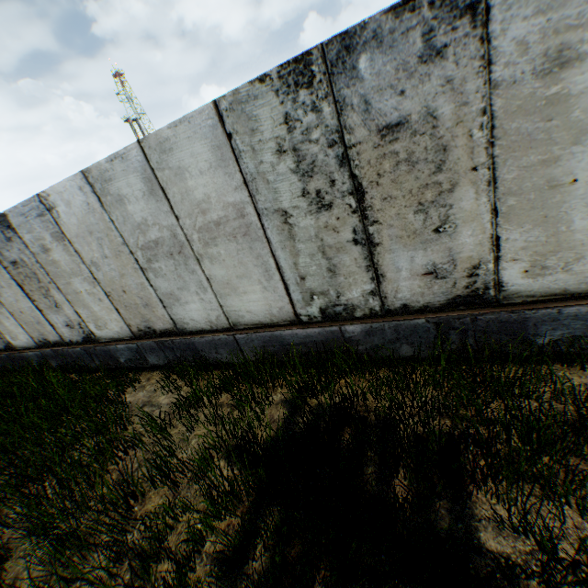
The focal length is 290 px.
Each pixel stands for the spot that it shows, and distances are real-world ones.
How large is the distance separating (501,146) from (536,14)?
0.87 metres

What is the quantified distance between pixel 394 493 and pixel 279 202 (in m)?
3.06

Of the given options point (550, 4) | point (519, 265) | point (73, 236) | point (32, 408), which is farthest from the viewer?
point (32, 408)

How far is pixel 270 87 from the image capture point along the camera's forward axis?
2.92 m

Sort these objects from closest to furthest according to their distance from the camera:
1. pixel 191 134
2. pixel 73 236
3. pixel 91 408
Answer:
pixel 191 134
pixel 73 236
pixel 91 408

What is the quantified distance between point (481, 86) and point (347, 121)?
3.66 feet

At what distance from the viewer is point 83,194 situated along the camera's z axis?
4418mm

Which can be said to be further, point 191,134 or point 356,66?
point 191,134

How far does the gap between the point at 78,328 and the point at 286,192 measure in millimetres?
5844

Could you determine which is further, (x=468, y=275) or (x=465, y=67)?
(x=468, y=275)

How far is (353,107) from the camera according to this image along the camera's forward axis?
2.79m

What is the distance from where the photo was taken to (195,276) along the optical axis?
4.53 m

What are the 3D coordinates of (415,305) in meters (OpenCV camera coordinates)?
(1.49, 0.14, 3.61)

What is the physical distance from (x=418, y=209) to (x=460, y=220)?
0.43 metres

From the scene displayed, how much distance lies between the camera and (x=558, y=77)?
7.44 feet

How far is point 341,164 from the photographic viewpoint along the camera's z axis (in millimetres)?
3072

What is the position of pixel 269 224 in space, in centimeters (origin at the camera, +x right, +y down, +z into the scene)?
(-31, -87, 369)

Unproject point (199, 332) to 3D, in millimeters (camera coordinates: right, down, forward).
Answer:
(-1658, 671, 5176)

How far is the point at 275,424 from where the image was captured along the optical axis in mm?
3957

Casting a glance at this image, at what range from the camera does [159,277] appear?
15.7 ft

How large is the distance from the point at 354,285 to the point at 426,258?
35.3 inches

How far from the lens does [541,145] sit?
8.19 ft
